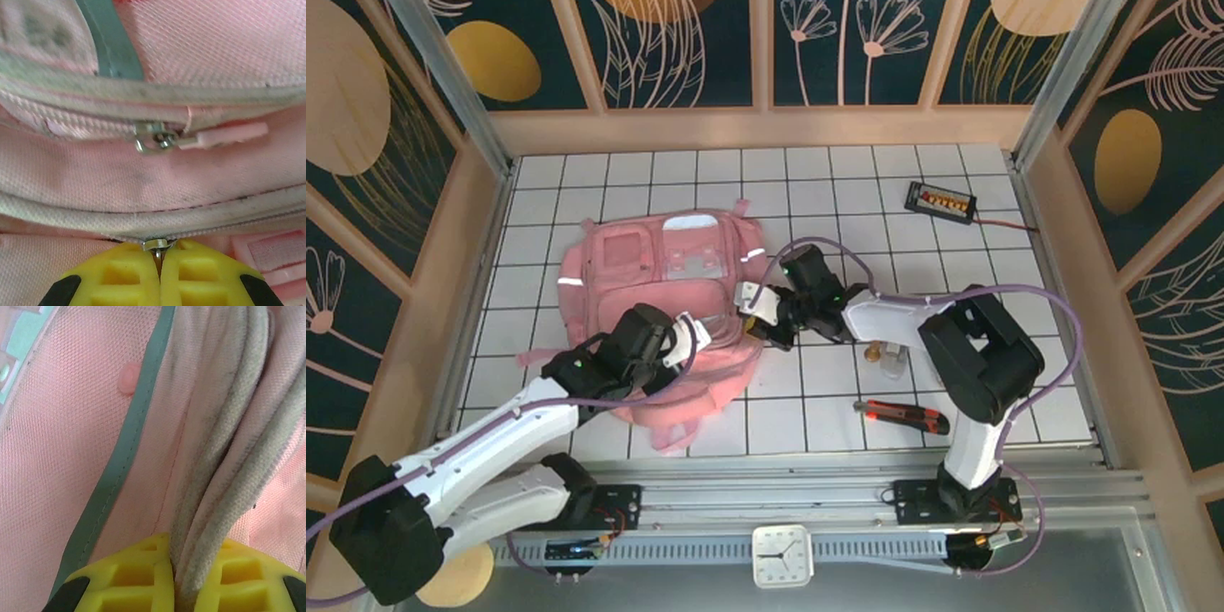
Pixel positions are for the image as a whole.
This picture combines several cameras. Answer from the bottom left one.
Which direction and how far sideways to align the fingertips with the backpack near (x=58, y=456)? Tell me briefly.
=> 2.1 in left.
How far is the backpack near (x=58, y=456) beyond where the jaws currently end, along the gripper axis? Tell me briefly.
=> That'd be 1.5 in.
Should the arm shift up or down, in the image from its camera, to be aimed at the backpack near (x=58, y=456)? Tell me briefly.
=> Head up to aim at the backpack near (x=58, y=456).
